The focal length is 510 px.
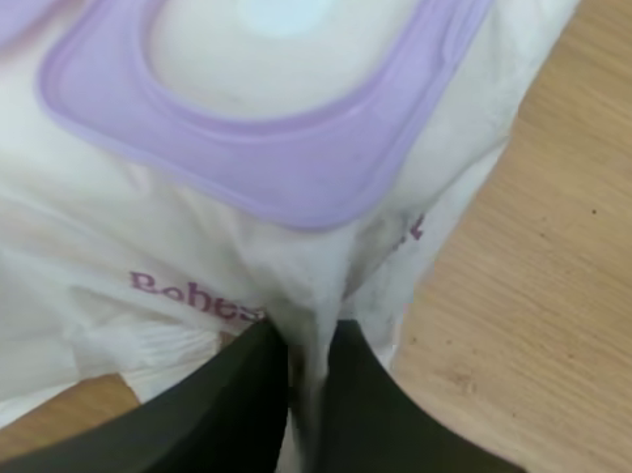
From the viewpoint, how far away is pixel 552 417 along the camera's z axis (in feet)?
0.497

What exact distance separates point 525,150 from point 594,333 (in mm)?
72

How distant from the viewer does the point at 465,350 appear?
15.6 cm

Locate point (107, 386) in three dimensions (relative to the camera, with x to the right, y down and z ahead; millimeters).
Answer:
(-59, 43, 149)

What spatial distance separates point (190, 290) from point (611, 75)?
198 mm

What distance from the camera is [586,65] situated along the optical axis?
21.1 centimetres

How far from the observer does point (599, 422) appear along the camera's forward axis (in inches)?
6.00

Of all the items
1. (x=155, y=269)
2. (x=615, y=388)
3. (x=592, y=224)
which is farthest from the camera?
(x=592, y=224)

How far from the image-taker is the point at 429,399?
148mm

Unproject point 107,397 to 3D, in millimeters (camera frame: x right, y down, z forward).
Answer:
(-58, 45, 148)

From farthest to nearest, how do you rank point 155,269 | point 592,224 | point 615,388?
1. point 592,224
2. point 615,388
3. point 155,269

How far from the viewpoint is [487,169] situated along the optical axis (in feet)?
0.590

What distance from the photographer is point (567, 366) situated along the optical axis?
158 mm

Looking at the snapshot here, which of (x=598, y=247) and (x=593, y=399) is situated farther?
(x=598, y=247)

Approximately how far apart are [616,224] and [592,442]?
81 mm

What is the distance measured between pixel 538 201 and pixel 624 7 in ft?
0.419

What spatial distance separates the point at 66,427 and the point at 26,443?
1.0 cm

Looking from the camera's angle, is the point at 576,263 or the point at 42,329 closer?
the point at 42,329

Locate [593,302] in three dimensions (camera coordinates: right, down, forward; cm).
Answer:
(9.6, 2.3, 16.8)

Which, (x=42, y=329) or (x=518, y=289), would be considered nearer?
(x=42, y=329)

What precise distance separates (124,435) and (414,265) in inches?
4.48

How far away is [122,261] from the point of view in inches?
5.27

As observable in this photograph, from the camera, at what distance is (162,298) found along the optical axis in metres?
0.138
